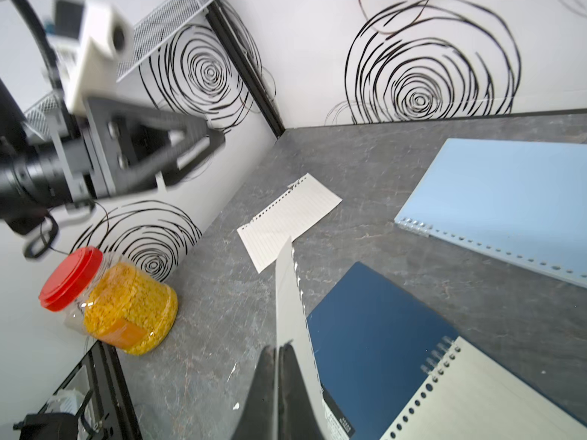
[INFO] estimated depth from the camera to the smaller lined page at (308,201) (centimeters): 52.9
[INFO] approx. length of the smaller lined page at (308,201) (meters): 0.206
